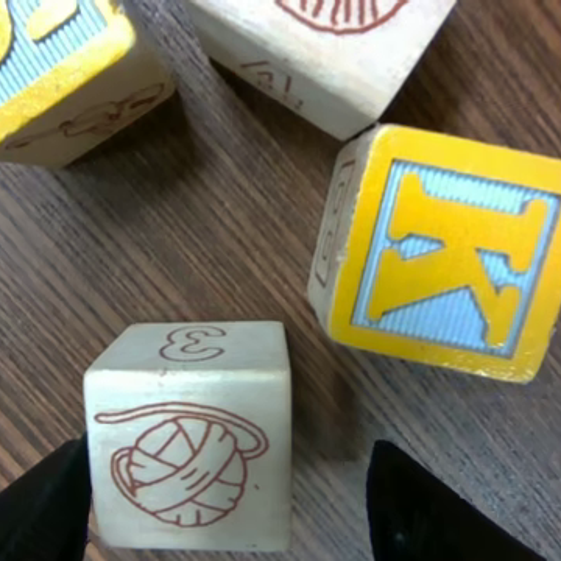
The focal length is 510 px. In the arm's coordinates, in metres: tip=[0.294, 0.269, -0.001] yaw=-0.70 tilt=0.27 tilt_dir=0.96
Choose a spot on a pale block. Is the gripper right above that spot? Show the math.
Pale block: pixel (321, 45)
Spot straight below the gripper: (229, 464)
Gap right in the image: about 0.012 m
Gap up in the image: about 0.069 m
Image right, in the arm's axes = (cos(yaw), sin(yaw)) = (cos(-0.70), sin(-0.70)) = (0.765, -0.644)
Image up, in the arm's axes = (-sin(yaw), cos(yaw)) = (0.644, 0.765)
Move = gap right * image right + gap up * image up = 0.012 * (0.765, -0.644) + 0.069 * (0.644, 0.765) = (0.054, 0.045) m
New position = tip + move = (0.294, 0.269) + (0.054, 0.045) = (0.348, 0.314) m
Distance to move = sqrt(0.054^2 + 0.045^2) = 0.070 m
Lined up (within 0.02 m)? 0.070 >= 0.02, so no
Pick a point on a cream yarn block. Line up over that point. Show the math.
Cream yarn block: pixel (189, 452)
Spot straight below the gripper: (229, 464)
Gap right in the image: about -0.006 m
Gap up in the image: about 0.012 m
Image right, in the arm's axes = (cos(yaw), sin(yaw)) = (cos(-0.70), sin(-0.70)) = (0.765, -0.644)
Image up, in the arm's axes = (-sin(yaw), cos(yaw)) = (0.644, 0.765)
Move = gap right * image right + gap up * image up = -0.006 * (0.765, -0.644) + 0.012 * (0.644, 0.765) = (0.003, 0.013) m
New position = tip + move = (0.294, 0.269) + (0.003, 0.013) = (0.297, 0.282) m
Distance to move = sqrt(0.003^2 + 0.013^2) = 0.013 m
Lined up before moving (within 0.02 m)? 0.013 < 0.02, so yes
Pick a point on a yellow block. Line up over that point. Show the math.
Yellow block: pixel (11, 63)
Spot straight below the gripper: (229, 464)
Gap right in the image: about -0.028 m
Gap up in the image: about 0.066 m
Image right, in the arm's axes = (cos(yaw), sin(yaw)) = (cos(-0.70), sin(-0.70)) = (0.765, -0.644)
Image up, in the arm's axes = (-sin(yaw), cos(yaw)) = (0.644, 0.765)
Move = gap right * image right + gap up * image up = -0.028 * (0.765, -0.644) + 0.066 * (0.644, 0.765) = (0.021, 0.069) m
New position = tip + move = (0.294, 0.269) + (0.021, 0.069) = (0.315, 0.338) m
Distance to move = sqrt(0.021^2 + 0.069^2) = 0.072 m
Lined up before moving (within 0.02 m)? 0.072 >= 0.02, so no
